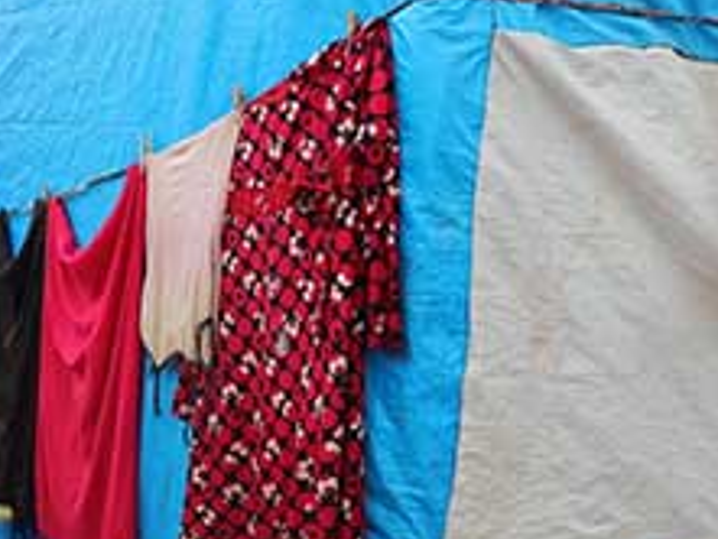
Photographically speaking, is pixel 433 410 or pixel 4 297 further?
pixel 4 297

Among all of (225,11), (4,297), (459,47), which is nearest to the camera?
(459,47)

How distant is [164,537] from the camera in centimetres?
257

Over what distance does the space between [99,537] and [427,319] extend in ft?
4.40

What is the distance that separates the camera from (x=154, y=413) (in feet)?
8.55

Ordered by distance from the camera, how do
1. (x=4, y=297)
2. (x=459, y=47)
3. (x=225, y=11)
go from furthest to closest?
(x=4, y=297), (x=225, y=11), (x=459, y=47)

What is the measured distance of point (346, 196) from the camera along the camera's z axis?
2031 millimetres

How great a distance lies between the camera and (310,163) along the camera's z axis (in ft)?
6.87

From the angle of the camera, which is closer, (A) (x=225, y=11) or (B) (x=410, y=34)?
(B) (x=410, y=34)

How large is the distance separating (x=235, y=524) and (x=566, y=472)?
779 millimetres

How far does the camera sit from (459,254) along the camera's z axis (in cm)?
201

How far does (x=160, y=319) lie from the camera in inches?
97.5

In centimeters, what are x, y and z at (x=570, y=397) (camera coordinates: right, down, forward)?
(44, 28, 216)

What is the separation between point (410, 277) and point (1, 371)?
5.99ft

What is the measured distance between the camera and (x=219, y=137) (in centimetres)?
236

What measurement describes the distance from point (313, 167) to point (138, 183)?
751 mm

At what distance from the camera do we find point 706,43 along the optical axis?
7.44 feet

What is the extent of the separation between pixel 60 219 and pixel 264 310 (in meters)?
1.17

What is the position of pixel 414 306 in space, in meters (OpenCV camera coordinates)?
(0.11, 0.08, 2.04)

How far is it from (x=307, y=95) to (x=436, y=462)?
0.85 metres

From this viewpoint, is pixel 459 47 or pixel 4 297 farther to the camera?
pixel 4 297

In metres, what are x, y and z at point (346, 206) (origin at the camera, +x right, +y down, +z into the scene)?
(-0.04, -0.13, 2.04)

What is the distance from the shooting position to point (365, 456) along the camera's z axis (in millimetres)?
2096
